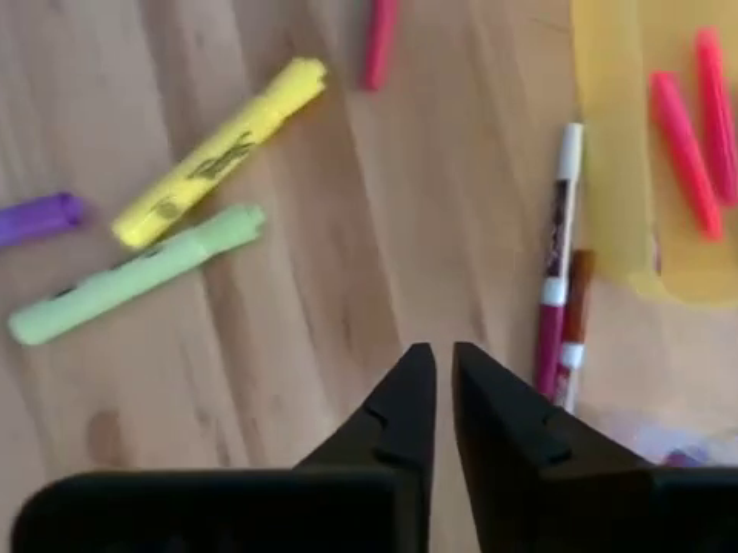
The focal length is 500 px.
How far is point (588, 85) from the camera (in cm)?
24.2
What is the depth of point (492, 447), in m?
0.073
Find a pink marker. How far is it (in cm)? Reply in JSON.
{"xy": [717, 108], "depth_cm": 24.2}
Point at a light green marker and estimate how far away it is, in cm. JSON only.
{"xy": [49, 317], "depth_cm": 22.2}
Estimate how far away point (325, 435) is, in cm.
24.7
